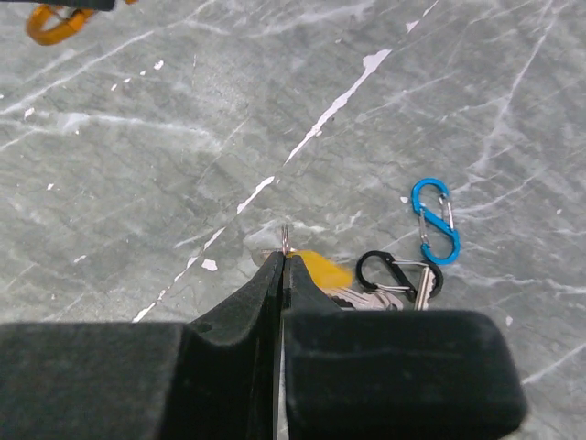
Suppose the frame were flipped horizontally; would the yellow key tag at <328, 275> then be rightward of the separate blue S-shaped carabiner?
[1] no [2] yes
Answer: [2]
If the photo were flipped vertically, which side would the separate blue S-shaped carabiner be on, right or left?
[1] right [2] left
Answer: [1]
